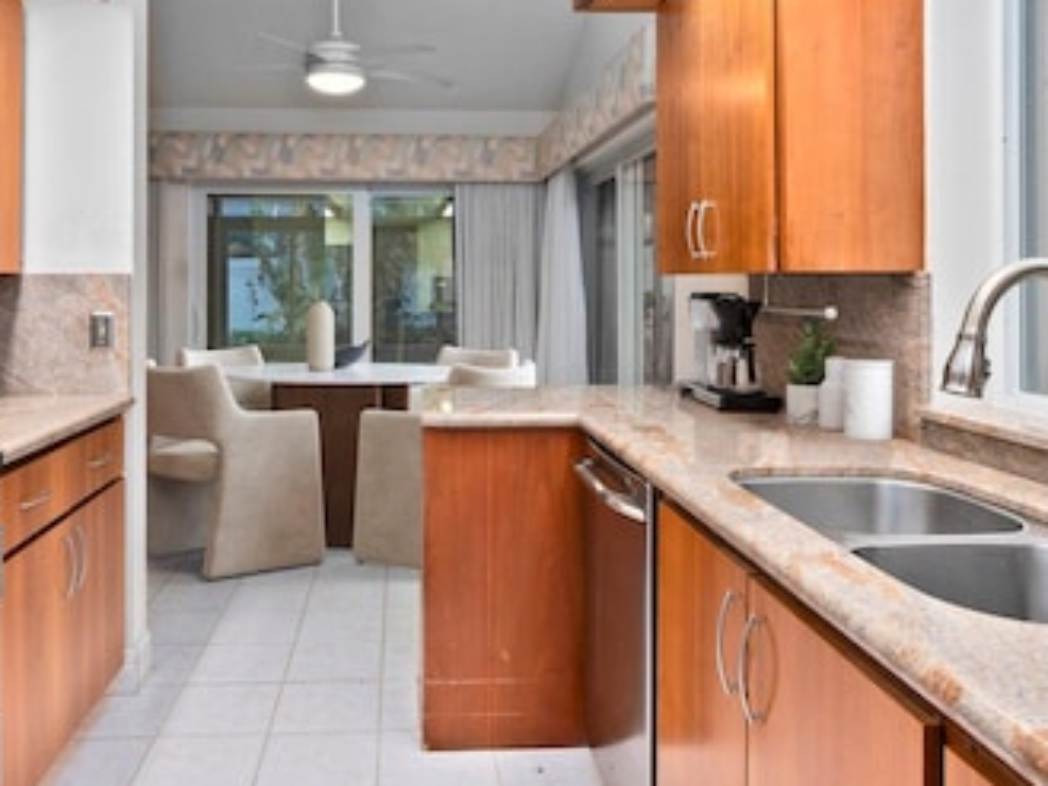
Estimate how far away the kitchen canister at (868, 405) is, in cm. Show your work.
Edges: (868, 358), (868, 441)
Real span ≈ 17.9 cm
Span in the image = 441 - 358 = 83 px
Focal length ≈ 1000 px
Distance = focal length · real span / span in the image = 1000 · 17.9 / 83 = 215.7 cm
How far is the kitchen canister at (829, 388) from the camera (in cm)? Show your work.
Edges: (832, 356), (829, 430)
Real span ≈ 17.4 cm
Span in the image = √((832 - 829)² + (430 - 356)²) = 74 px
Distance = focal length · real span / span in the image = 1000 · 17.4 / 74 = 235.1 cm
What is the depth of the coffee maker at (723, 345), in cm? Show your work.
Edges: (729, 292), (729, 410)
Real span ≈ 33.5 cm
Span in the image = 410 - 292 = 118 px
Distance = focal length · real span / span in the image = 1000 · 33.5 / 118 = 283.9 cm
